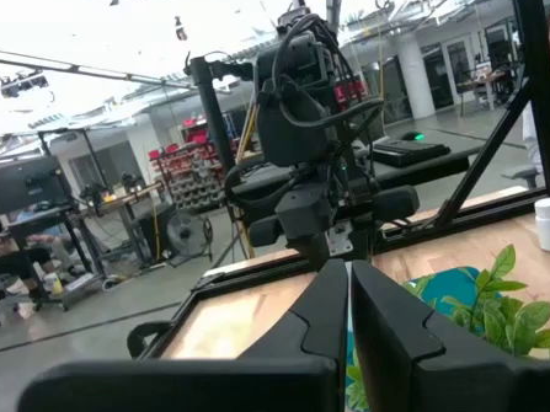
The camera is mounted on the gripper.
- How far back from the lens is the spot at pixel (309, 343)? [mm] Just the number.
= 62
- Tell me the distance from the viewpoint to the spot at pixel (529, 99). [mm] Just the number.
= 685
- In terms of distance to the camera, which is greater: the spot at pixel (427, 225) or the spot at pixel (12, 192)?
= spot at pixel (12, 192)
